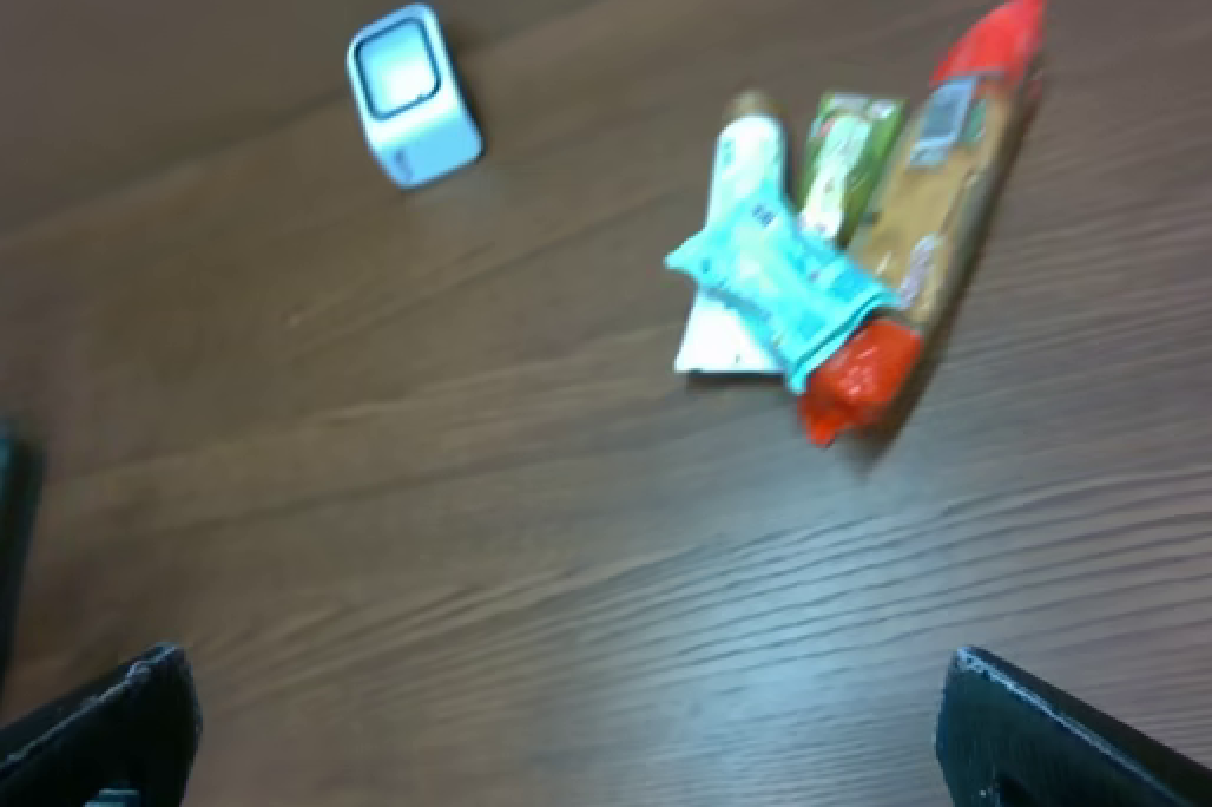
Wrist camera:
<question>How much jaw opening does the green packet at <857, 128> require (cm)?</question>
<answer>5.0</answer>
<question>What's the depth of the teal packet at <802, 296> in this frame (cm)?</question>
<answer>45.2</answer>
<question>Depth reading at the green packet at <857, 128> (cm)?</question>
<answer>49.8</answer>
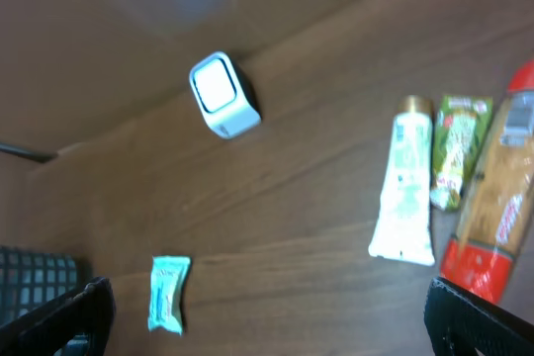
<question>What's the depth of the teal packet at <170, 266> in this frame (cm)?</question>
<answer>57.9</answer>
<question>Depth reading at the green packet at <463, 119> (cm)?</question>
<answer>37.6</answer>
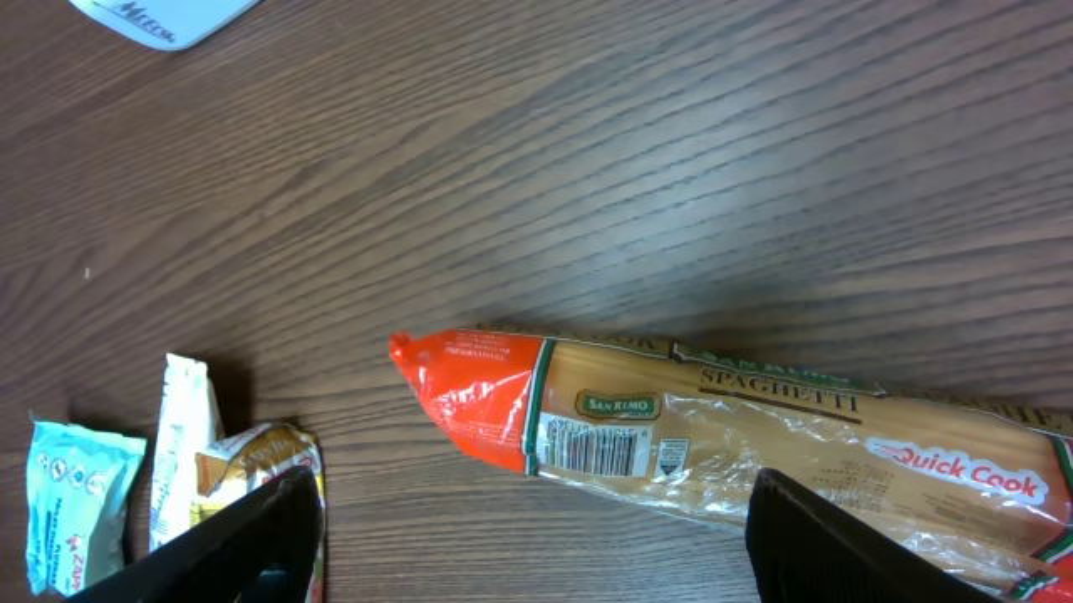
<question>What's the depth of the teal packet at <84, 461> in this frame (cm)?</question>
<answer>33.5</answer>
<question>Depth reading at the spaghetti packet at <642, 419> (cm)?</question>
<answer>20.4</answer>
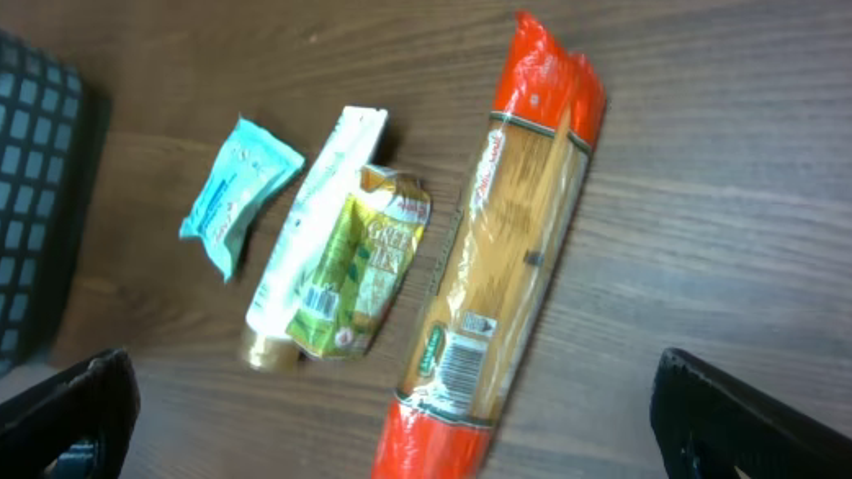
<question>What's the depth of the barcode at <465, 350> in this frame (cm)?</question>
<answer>30.9</answer>
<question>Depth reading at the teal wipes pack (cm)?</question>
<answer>45.5</answer>
